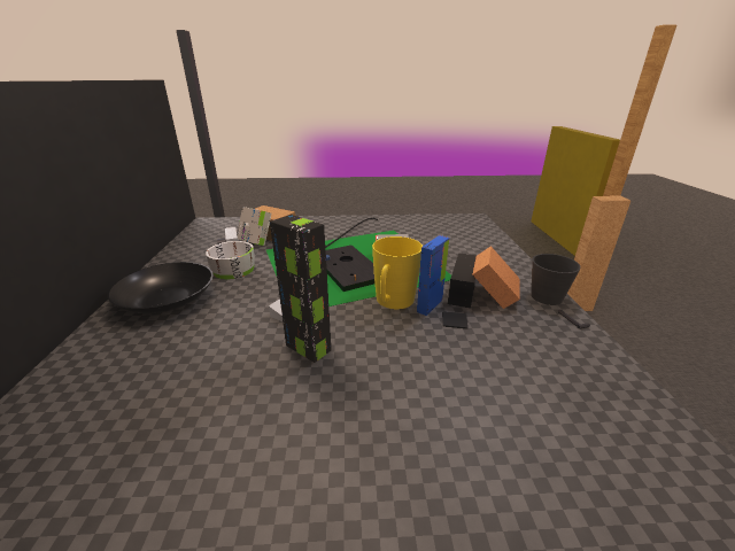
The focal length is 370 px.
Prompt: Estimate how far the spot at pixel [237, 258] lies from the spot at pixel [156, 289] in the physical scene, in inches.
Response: 7.1

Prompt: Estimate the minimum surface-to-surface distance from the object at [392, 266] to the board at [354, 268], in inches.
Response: 1.3

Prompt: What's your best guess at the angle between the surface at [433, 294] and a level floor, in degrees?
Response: 90

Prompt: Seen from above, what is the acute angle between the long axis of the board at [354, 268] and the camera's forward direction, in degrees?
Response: 27

